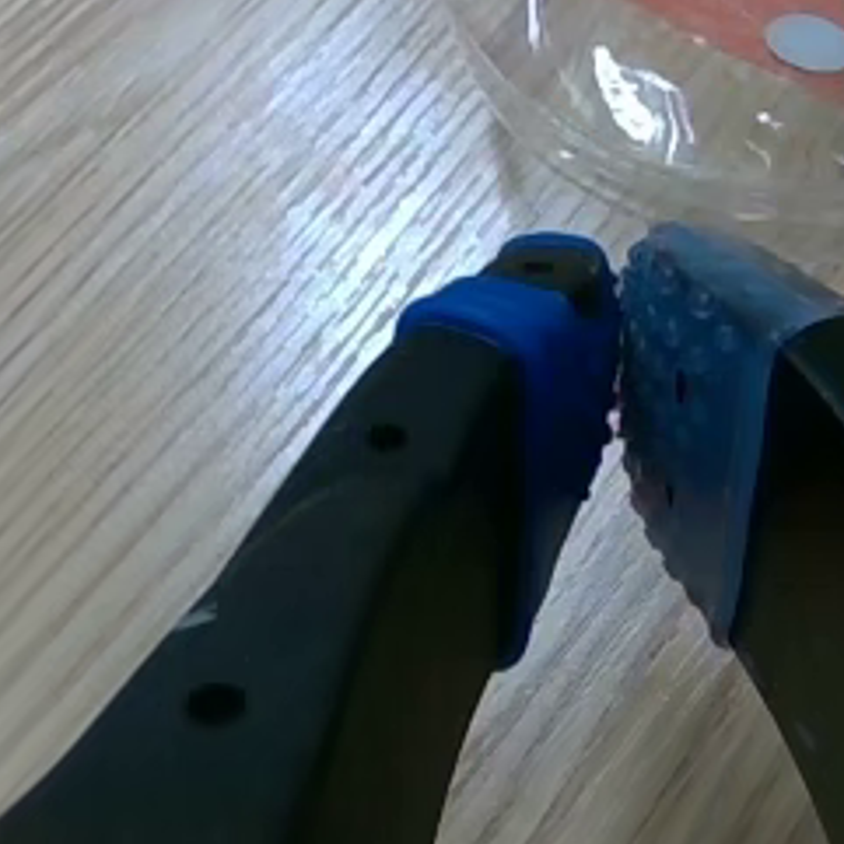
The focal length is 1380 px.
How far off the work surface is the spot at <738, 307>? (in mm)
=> 51
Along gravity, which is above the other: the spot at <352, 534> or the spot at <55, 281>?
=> spot at <352, 534>
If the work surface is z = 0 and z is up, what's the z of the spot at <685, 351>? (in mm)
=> 44
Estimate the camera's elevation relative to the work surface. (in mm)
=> 146
